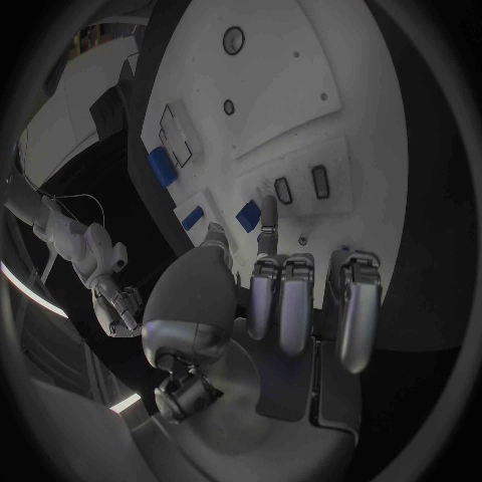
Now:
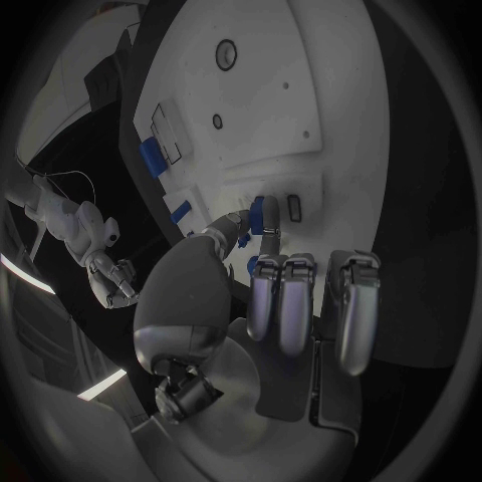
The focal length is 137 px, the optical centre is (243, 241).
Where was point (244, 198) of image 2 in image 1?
[262, 185]
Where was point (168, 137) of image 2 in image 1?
[176, 138]
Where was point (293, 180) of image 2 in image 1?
[316, 149]
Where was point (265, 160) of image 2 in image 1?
[282, 137]
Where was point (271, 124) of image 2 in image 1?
[286, 94]
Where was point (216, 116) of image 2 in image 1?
[227, 102]
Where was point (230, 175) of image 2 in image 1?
[245, 165]
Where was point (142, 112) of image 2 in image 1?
[148, 125]
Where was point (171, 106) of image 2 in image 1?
[178, 107]
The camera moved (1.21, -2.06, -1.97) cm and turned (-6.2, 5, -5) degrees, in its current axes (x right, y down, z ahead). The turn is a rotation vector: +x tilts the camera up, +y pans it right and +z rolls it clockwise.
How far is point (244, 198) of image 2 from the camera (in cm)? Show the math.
Same point in image 1: (262, 185)
Lens distortion: too large to triangulate
Depth ≈ 15.4 cm
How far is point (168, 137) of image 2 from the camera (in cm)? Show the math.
Same point in image 1: (176, 138)
Lens distortion: too large to triangulate
Depth ≈ 15.4 cm
